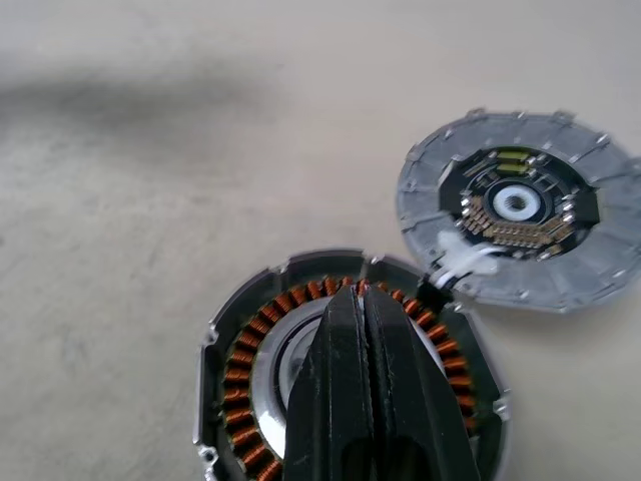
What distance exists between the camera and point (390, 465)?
6.1cm

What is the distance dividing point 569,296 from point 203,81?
237 millimetres

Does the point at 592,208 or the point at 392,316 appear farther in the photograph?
the point at 592,208

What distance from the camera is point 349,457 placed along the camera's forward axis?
57mm

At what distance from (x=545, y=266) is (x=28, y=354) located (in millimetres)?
183

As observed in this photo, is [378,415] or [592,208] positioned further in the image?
[592,208]

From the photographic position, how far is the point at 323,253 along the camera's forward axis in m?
0.137

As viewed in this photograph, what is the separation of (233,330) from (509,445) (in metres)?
0.084

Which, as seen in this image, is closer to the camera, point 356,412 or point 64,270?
point 356,412

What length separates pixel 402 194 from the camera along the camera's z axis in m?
0.154

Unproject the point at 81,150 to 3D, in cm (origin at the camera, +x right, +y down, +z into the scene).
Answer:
(-12.7, -4.9, 21.3)

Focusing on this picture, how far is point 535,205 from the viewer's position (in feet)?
0.483

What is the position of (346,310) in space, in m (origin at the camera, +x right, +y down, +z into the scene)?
(0.006, 0.015, 0.084)

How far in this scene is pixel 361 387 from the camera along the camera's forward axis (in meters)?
0.065

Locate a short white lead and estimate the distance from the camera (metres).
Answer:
(456, 263), 0.135 metres

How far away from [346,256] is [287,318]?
3.0cm

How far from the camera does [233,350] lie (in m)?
0.121

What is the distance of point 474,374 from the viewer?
4.57 inches
